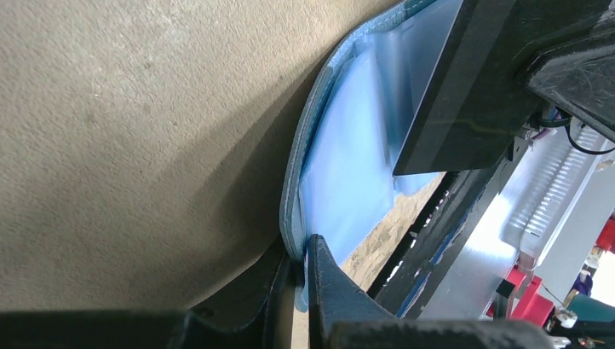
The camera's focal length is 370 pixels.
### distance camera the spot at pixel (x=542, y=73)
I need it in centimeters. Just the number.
12.5

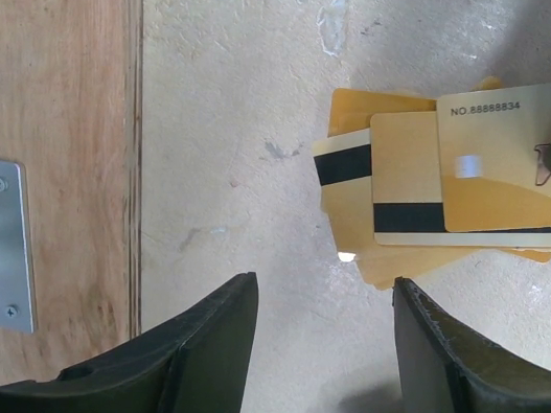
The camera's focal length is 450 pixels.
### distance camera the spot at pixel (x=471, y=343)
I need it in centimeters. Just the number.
8.4

